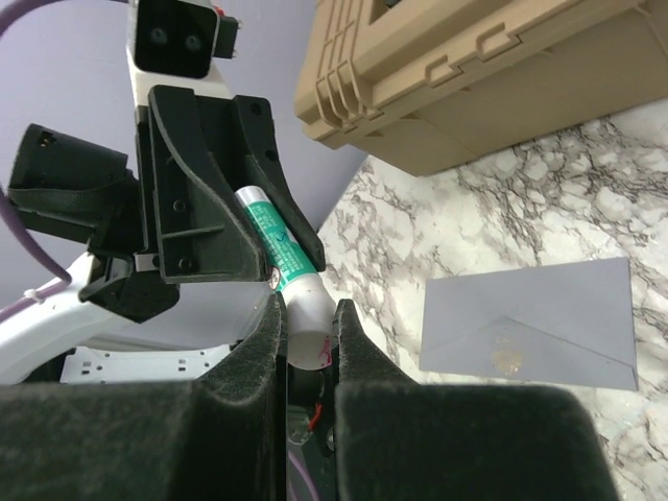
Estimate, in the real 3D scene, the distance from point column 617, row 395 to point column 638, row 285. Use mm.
About 92 mm apart.
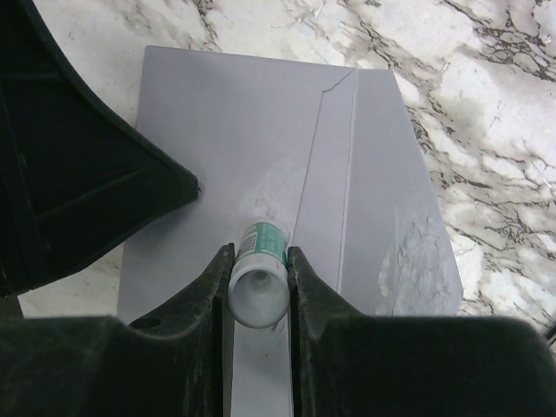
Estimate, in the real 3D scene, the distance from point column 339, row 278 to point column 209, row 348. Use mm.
About 110 mm apart.
